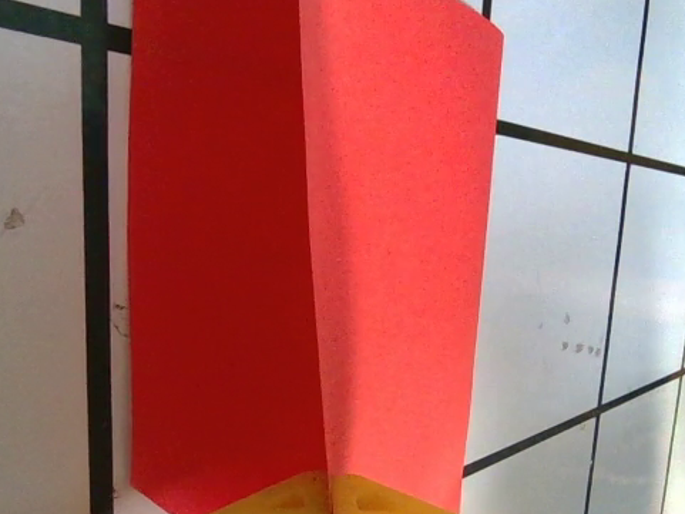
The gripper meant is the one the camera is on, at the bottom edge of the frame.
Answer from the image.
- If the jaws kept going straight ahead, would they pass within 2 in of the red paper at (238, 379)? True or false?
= true
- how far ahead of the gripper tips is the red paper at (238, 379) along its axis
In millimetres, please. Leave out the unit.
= 13
